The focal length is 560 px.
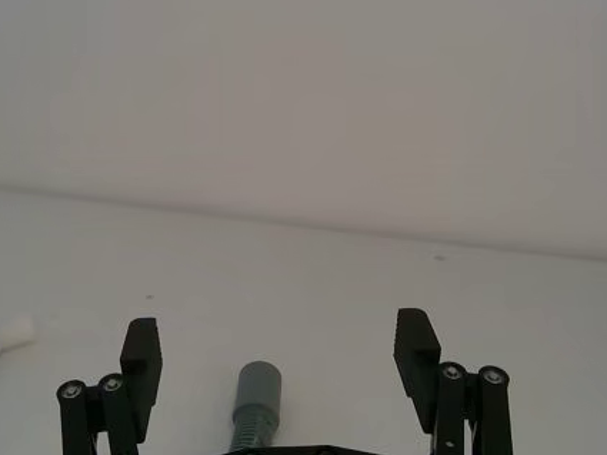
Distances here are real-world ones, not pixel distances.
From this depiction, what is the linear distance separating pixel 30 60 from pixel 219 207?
24.8 cm

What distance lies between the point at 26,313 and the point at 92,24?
0.945 ft

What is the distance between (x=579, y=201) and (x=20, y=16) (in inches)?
22.80

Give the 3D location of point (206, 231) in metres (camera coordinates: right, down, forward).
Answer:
(-0.096, 0.004, 0.550)

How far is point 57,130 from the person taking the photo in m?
0.590

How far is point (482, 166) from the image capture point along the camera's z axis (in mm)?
559

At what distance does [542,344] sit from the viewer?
0.432 meters

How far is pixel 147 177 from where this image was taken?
60.9 cm

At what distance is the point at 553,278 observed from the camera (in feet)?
1.692

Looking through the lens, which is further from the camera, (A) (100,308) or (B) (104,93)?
(B) (104,93)

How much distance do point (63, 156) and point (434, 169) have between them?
0.399 m

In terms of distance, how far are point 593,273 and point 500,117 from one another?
0.164m

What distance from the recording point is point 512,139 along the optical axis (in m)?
0.542

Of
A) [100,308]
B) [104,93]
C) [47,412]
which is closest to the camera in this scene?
[47,412]

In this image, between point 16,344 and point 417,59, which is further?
point 417,59

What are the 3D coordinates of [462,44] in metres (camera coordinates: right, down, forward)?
(0.139, -0.162, 0.504)

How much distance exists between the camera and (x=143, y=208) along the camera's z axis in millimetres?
587

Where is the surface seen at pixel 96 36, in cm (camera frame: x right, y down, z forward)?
(-20.5, -19.0, 53.6)

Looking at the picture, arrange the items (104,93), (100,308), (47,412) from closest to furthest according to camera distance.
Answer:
(47,412)
(100,308)
(104,93)

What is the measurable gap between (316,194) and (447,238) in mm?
142

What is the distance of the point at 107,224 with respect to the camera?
0.553 m

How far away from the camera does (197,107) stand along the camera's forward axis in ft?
1.847

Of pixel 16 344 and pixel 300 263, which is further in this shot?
pixel 300 263
